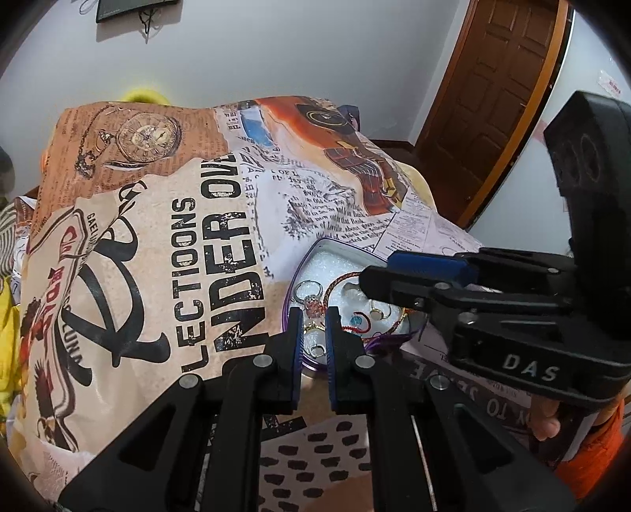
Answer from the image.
The front-to-back separation from the spot at (x=291, y=227) back to the spot at (x=325, y=151) is 24cm.
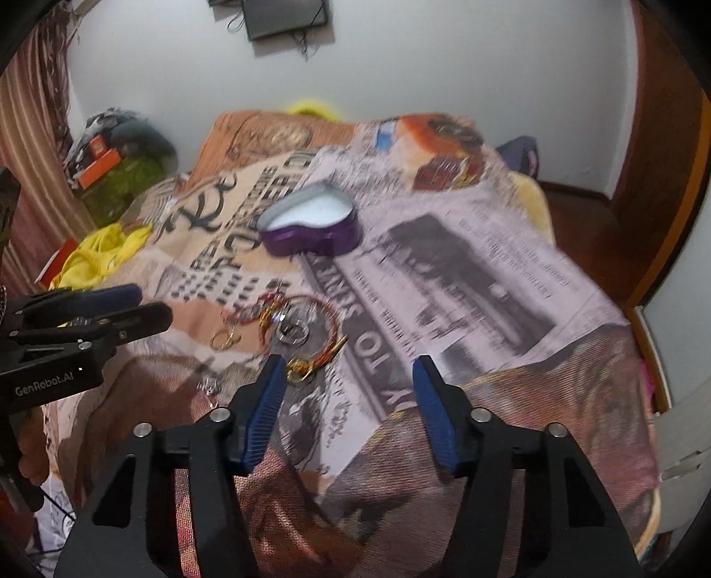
The front-to-back separation from the spot at (x=154, y=472) back to the spot at (x=134, y=351) is 11cm.
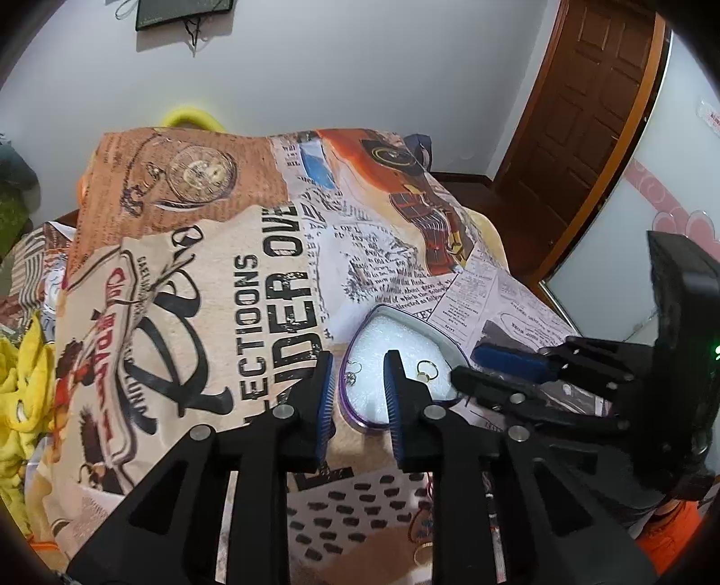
The front-to-back separation from the spot at (x=135, y=250) back to the spot at (x=318, y=172) is 26cm.
